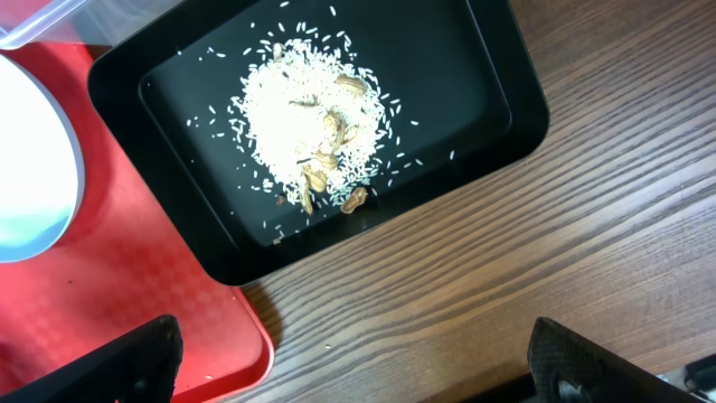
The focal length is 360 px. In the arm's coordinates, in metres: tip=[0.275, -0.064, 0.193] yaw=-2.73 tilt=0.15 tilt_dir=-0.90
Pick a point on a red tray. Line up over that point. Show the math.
Red tray: at (120, 274)
Where the gripper would land: (365, 173)
Offset right in the image ≈ -0.225 m
Offset up in the image ≈ -0.100 m
Image right, in the arm's axes = (cos(yaw), sin(yaw)) = (cos(-2.73), sin(-2.73)) = (-0.916, -0.400)
Image up, in the arm's axes = (-sin(yaw), cos(yaw)) = (0.400, -0.916)
Move = offset right × image right + offset up × image up = -0.225 × (-0.916, -0.400) + (-0.100) × (0.400, -0.916) = (0.166, 0.182) m
Goal = tip + move = (0.275, -0.064) + (0.166, 0.182) = (0.441, 0.118) m
Distance to move = √(0.166² + 0.182²) = 0.246 m
Already lined up (within 0.02 m)? 0.246 ≥ 0.02, so no
